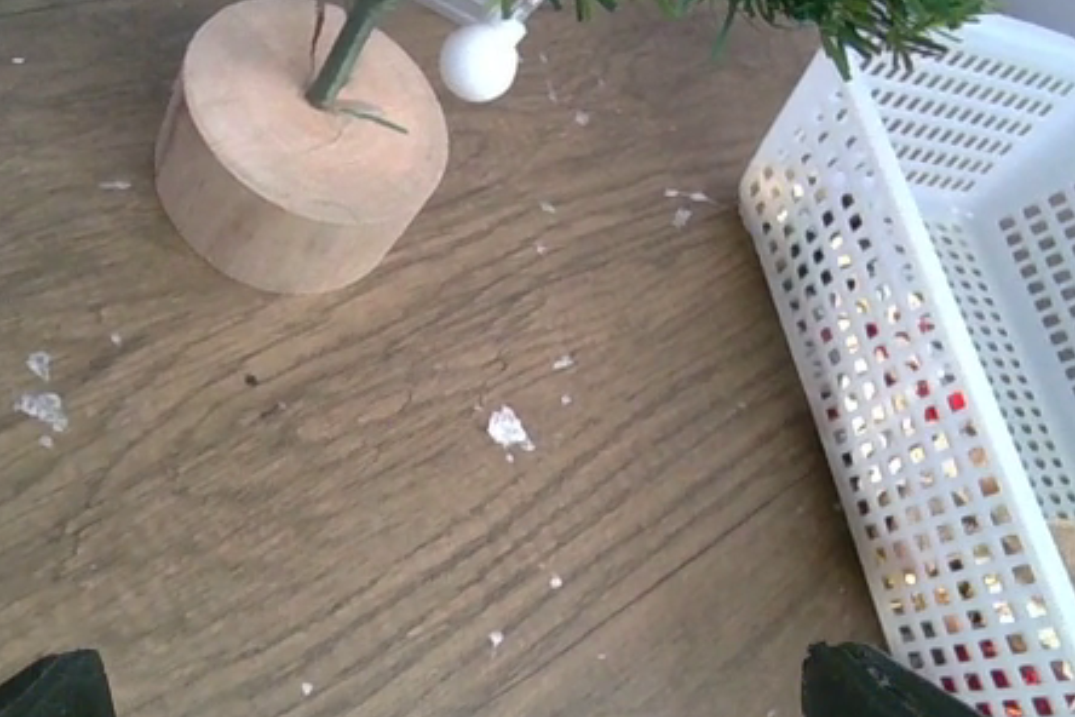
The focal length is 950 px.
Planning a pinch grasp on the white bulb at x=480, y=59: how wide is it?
1.5 cm

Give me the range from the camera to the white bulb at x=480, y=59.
18.7 cm

